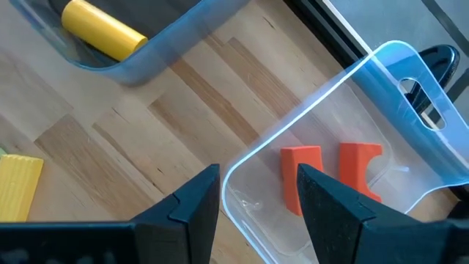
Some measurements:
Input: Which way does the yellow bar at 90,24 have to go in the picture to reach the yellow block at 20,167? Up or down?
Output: Down
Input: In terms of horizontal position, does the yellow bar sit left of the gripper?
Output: Yes
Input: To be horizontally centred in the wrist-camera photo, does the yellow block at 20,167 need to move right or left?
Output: Right
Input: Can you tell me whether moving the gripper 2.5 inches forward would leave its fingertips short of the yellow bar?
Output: Yes
